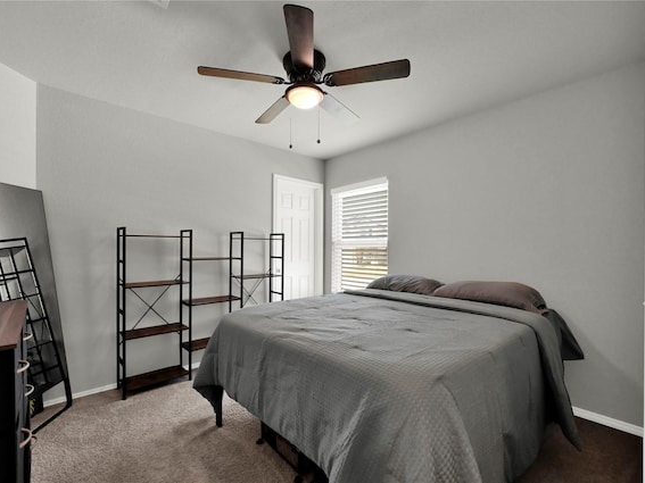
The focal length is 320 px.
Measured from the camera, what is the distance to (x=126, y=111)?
2.92 metres

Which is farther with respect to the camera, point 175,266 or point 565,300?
point 175,266

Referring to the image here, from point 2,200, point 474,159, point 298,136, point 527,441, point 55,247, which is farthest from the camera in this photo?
point 298,136

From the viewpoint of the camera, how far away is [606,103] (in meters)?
2.47

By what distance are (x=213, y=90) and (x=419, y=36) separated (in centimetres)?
161

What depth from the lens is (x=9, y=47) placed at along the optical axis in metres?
2.00

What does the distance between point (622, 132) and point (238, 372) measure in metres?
3.13

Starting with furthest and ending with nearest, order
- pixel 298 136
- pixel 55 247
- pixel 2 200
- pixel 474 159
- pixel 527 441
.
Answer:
pixel 298 136 > pixel 474 159 > pixel 55 247 > pixel 2 200 > pixel 527 441

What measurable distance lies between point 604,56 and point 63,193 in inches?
165

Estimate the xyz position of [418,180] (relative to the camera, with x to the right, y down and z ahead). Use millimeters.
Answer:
(1050, -681, 3604)

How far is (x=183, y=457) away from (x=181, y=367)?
1351 mm

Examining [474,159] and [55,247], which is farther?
[474,159]

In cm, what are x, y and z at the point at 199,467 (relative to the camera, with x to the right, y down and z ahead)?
(-72, 132, 184)

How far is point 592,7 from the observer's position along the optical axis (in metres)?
1.83

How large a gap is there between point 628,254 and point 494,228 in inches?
35.3

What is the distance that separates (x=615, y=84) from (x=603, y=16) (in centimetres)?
76

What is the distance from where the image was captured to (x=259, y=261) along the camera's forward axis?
3.98 m

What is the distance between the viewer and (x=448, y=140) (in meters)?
3.34

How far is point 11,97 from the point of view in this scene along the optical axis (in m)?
2.25

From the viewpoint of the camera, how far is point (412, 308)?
2.43 metres

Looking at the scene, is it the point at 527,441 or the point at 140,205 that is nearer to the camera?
the point at 527,441

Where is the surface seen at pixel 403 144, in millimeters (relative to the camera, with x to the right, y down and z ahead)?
(921, -1114, 3736)

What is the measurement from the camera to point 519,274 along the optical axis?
113 inches
